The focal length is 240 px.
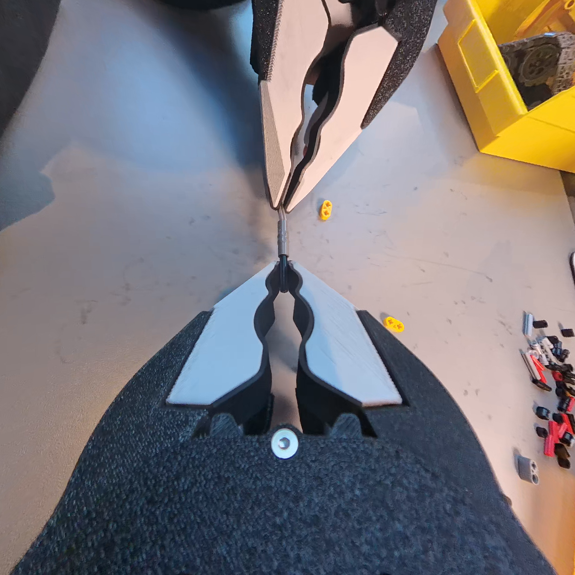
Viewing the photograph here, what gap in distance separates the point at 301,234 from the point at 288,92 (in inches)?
3.22

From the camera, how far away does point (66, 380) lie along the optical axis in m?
0.112

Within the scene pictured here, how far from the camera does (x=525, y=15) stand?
31.8 cm

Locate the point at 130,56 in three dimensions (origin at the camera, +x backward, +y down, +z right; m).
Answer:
(-0.171, -0.164, -0.111)

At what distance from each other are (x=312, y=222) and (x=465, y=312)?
0.154 metres

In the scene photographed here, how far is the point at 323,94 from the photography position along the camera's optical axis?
152 millimetres

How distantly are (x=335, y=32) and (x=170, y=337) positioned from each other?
18.6 centimetres

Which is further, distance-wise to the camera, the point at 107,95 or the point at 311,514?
the point at 107,95

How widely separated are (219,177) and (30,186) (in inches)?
3.95

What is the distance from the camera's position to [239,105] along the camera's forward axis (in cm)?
19.1

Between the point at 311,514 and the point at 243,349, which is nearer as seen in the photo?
the point at 311,514

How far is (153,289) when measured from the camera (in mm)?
135

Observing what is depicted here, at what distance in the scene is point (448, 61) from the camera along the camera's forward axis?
0.315 metres

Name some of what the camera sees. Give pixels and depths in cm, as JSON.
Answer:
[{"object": "black axle", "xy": [284, 273], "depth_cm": 13.7}, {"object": "grey sleeve", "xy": [283, 238], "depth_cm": 14.7}]

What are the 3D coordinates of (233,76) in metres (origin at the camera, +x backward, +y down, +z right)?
(-0.198, -0.173, -0.044)

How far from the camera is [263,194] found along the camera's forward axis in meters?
0.175

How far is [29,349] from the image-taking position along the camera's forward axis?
0.111m

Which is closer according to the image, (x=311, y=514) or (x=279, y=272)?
(x=311, y=514)
